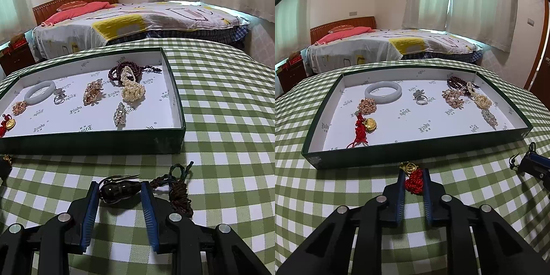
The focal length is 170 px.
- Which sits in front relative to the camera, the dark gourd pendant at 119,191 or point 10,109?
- The dark gourd pendant at 119,191.
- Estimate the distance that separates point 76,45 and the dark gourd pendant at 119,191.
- 0.756 m.
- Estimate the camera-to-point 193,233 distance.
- 0.064 m.
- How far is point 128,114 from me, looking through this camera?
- 0.201 m.
